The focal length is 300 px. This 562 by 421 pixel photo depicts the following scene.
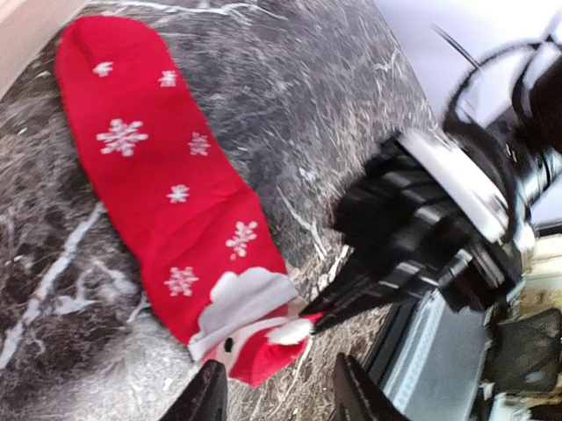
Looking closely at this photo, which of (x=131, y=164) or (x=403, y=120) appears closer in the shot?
(x=131, y=164)

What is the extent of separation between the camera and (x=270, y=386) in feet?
0.592

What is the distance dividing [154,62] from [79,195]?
0.290 feet

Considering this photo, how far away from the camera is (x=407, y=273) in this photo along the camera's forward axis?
0.123 metres

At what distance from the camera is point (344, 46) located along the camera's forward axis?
334 millimetres

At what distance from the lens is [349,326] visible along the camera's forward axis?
244 millimetres

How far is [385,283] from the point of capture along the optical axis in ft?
0.419

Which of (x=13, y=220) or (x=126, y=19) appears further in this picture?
(x=126, y=19)

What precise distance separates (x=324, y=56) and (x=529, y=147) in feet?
0.794

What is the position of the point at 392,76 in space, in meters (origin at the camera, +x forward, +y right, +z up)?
(0.419, 0.187, 0.213)

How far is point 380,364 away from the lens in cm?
26.7

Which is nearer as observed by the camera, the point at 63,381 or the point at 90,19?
the point at 63,381

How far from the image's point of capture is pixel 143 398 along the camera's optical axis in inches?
5.05

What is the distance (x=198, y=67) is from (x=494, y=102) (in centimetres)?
63.2

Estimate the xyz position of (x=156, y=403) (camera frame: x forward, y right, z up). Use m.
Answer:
(0.132, -0.063, -0.103)

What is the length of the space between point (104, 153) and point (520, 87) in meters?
0.232

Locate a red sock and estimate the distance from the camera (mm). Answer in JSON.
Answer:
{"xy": [168, 184], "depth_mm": 151}

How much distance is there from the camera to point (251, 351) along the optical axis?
0.407 ft
